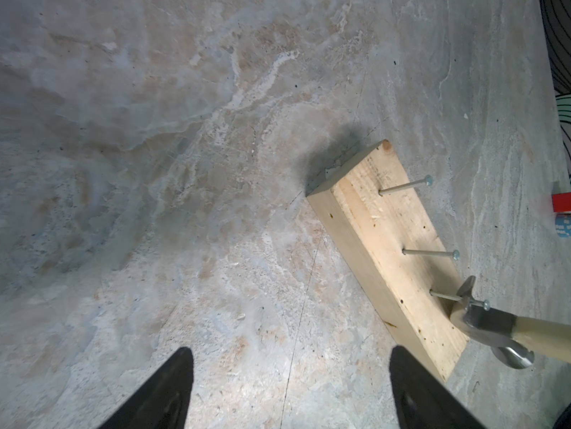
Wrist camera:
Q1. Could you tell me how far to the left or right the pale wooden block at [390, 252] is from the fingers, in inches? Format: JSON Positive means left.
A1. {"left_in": -3.3}

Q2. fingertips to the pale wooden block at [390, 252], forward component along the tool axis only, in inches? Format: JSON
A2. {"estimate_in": 4.2}

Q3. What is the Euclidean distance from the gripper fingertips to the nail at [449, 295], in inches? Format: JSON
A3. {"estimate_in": 7.3}

